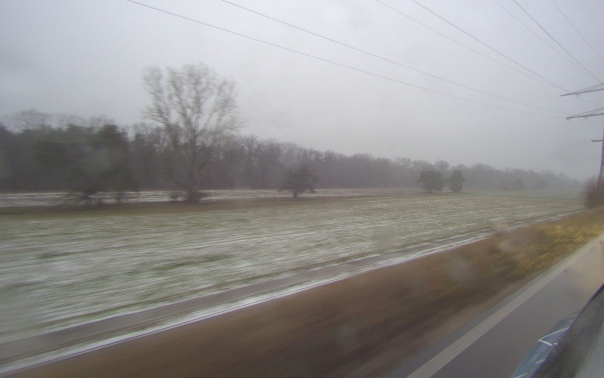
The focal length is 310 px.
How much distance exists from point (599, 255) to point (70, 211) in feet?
163

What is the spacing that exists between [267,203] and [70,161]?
1198 inches

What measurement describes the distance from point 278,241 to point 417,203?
172 ft

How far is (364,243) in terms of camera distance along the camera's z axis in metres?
24.2

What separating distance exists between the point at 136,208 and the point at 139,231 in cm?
2195

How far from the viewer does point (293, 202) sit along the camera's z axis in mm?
63191

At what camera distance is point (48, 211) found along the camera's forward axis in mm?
40422

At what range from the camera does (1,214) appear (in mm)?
37060

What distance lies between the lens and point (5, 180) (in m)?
75.4

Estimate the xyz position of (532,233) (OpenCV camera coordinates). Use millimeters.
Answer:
(6812, 1350, 9062)

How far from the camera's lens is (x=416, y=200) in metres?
76.9

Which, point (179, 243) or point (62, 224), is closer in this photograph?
point (179, 243)

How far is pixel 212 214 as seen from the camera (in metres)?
40.9

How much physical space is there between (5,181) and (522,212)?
111m

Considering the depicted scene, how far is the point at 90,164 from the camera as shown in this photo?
4100 cm

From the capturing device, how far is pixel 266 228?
30.8 metres

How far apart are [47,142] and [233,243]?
31.1 m

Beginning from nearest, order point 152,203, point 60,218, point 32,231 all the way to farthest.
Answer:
point 32,231 < point 60,218 < point 152,203

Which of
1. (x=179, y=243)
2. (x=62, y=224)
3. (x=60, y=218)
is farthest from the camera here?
(x=60, y=218)

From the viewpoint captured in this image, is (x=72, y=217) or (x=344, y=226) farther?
(x=72, y=217)

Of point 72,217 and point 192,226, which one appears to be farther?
point 72,217

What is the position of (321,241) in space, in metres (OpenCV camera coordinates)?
(1.83, 4.23, 24.64)

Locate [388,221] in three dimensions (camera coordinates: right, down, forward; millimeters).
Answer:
(10893, 4178, 37387)
